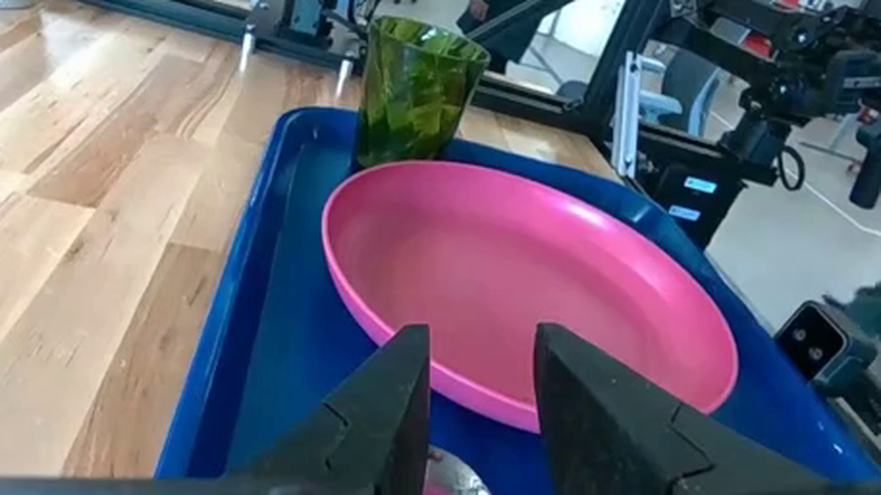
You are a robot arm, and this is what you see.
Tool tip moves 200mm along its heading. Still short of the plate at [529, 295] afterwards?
yes
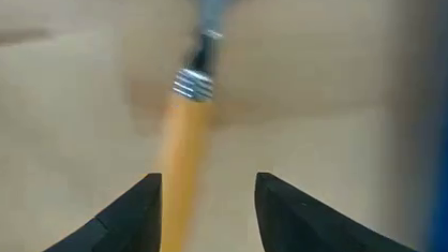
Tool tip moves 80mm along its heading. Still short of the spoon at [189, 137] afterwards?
no
